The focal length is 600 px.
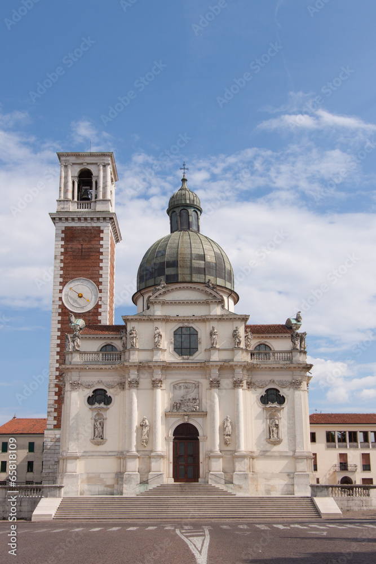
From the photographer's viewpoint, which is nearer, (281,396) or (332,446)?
(281,396)

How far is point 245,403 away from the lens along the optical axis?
41.3 metres

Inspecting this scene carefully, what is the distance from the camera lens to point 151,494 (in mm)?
37250

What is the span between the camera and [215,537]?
23.2m

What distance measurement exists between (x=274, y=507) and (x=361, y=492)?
18.8ft

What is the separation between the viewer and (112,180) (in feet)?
182

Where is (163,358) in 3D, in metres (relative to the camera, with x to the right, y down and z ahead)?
(-1.73, 5.34, 41.81)

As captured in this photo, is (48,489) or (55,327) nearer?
(48,489)

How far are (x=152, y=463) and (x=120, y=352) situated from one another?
7.99m

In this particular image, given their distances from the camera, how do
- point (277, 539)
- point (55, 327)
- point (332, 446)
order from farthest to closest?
point (332, 446) > point (55, 327) > point (277, 539)

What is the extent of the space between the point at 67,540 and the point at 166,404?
61.1 feet

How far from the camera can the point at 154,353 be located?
1641 inches

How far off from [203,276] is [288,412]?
40.2ft

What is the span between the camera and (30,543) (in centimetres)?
2150

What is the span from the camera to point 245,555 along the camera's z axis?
59.5 feet

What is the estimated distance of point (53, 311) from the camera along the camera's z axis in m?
48.3

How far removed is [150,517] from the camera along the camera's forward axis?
1320 inches

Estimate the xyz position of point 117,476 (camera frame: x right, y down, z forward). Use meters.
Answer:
(-4.69, 12.94, 39.84)

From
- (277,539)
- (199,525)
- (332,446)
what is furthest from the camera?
(332,446)

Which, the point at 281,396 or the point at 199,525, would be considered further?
the point at 281,396

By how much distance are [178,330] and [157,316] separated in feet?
6.16

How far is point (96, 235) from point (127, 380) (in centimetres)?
1458

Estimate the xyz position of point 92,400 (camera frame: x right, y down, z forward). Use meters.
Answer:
(-6.69, 8.28, 41.72)
